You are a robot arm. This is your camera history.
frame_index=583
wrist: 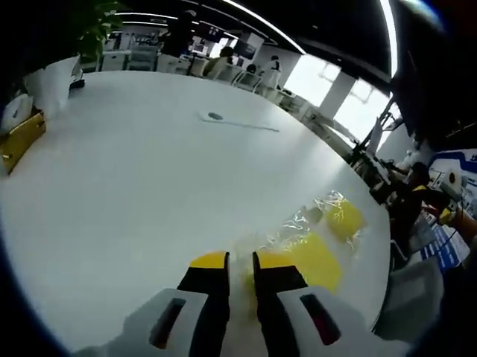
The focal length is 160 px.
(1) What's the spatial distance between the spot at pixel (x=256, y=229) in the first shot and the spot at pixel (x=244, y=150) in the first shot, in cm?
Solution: 17.9
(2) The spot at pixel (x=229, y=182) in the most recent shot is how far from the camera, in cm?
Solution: 22.7
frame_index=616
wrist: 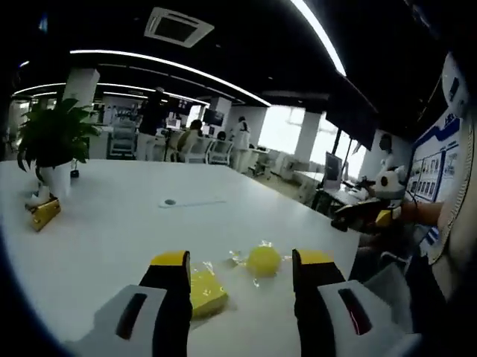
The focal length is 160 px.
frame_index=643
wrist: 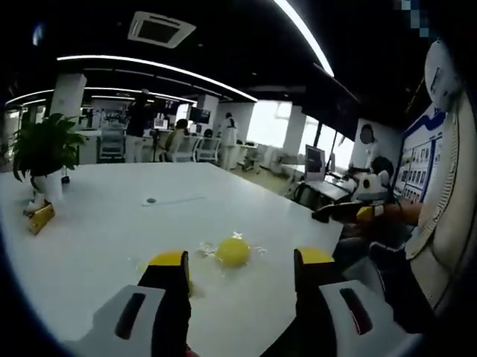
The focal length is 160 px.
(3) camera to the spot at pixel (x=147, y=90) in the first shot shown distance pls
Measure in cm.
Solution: 37.3
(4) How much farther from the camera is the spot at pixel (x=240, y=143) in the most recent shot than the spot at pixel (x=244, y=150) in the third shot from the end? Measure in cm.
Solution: 484.6
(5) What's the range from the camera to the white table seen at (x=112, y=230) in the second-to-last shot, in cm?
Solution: 29.0
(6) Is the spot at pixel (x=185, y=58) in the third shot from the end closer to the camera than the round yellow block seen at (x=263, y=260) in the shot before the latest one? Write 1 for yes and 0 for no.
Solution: 0
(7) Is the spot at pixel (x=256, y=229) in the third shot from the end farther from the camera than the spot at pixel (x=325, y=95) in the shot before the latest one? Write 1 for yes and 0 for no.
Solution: 0
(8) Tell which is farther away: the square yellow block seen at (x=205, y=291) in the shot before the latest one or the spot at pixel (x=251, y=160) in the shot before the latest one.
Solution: spot at pixel (x=251, y=160) in the shot before the latest one
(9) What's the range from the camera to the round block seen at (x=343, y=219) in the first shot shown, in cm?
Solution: 22.7
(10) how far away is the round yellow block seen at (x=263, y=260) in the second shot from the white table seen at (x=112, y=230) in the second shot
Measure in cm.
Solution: 39.1
